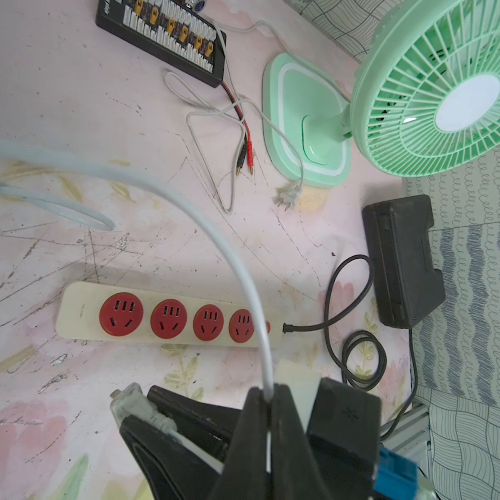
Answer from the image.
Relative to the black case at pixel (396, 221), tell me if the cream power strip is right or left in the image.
Left.
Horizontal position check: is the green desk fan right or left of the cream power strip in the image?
Right.
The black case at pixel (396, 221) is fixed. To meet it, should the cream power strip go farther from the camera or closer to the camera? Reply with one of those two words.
Farther.
